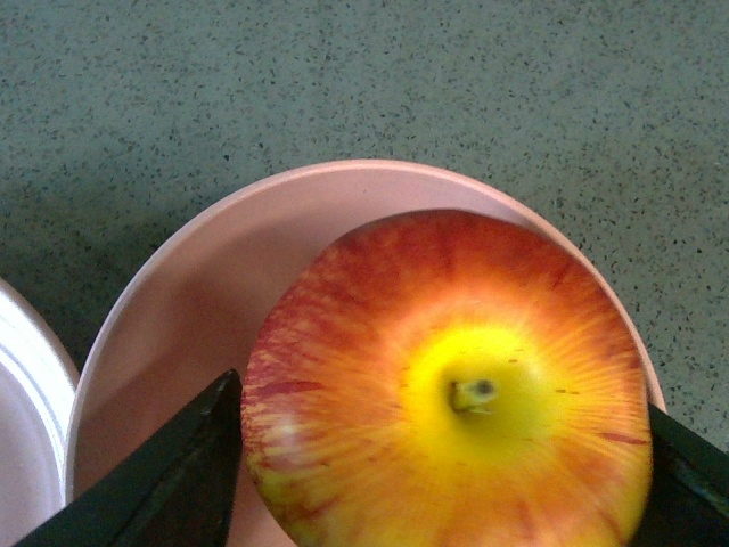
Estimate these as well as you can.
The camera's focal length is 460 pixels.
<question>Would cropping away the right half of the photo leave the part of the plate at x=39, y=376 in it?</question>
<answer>yes</answer>
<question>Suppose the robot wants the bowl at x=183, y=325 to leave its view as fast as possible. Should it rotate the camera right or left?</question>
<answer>right</answer>
